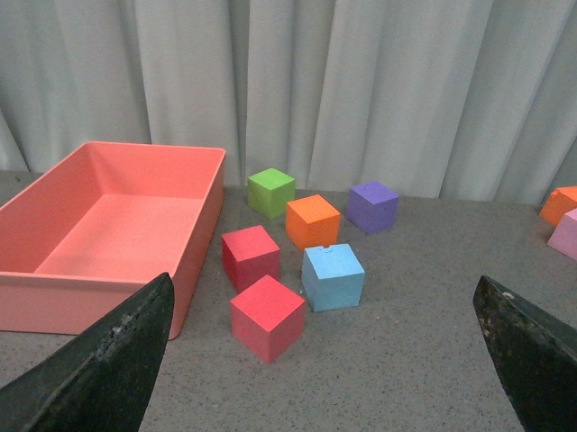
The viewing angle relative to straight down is 57 deg.
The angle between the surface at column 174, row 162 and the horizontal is 89 deg.
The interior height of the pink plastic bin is 99 mm.
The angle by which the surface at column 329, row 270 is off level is 2 deg.
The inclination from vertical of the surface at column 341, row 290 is 1 deg.
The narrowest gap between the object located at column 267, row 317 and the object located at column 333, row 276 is 39 mm.
